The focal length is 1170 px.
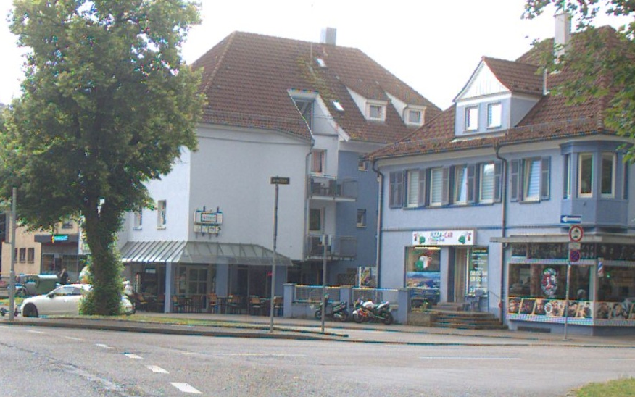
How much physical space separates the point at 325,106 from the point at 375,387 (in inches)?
1812

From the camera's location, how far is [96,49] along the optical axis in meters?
33.3

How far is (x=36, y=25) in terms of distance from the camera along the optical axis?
35.6 meters

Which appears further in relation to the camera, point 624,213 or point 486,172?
point 486,172

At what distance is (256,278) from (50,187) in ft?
98.0

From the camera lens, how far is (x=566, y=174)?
152 ft

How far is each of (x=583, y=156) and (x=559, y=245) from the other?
3.41 meters

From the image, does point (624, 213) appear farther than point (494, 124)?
No

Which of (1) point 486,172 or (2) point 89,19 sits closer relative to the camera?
(2) point 89,19

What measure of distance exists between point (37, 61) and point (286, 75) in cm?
2886

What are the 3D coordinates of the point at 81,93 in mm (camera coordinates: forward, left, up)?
(36305, 7366, 3164)

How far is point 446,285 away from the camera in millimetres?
51760

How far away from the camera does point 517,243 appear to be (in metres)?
48.3

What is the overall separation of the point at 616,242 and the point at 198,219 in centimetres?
2024

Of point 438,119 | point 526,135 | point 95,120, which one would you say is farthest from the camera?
point 438,119

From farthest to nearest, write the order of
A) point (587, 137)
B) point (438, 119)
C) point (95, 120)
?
point (438, 119) → point (587, 137) → point (95, 120)

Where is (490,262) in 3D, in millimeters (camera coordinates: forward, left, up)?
(49474, -7104, -2554)

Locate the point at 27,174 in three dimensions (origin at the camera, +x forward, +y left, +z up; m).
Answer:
(36.49, 9.15, 0.73)

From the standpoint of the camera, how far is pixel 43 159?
123ft

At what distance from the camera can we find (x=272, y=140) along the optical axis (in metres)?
58.6

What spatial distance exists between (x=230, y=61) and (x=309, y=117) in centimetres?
527

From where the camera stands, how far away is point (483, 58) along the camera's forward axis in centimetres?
5094

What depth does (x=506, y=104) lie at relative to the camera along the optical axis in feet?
163
